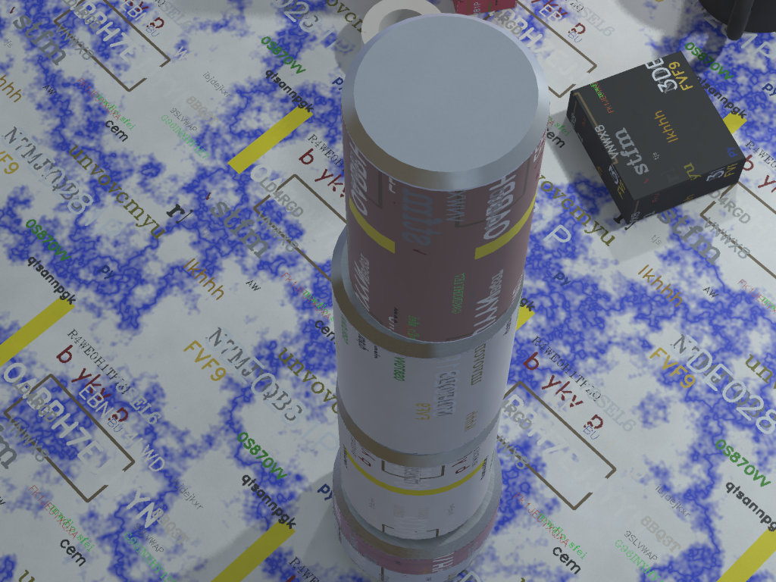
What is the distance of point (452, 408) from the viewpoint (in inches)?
26.01

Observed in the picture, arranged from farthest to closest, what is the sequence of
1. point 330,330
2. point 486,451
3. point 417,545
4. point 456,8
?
point 456,8
point 330,330
point 417,545
point 486,451

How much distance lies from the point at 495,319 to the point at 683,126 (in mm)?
392

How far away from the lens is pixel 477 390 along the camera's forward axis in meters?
0.657

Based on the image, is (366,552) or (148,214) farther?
(148,214)

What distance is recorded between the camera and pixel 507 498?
0.889 m

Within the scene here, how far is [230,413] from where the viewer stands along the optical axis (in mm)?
911

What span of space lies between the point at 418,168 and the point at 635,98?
1.608 feet

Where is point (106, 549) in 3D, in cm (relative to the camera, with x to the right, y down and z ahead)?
(-15.0, 13.8, 87.6)

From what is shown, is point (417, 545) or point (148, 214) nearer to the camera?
point (417, 545)

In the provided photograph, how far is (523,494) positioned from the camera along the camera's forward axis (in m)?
0.890

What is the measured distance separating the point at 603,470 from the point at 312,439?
0.525ft

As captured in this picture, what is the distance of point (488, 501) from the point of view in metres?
0.815

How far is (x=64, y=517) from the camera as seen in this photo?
88.4 centimetres

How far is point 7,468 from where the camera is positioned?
0.896 m

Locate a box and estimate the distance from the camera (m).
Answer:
(655,137), 0.956 m

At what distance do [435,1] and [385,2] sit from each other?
4.0 cm

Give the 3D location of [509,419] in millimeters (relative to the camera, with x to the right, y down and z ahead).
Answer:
(67, 71, 909)
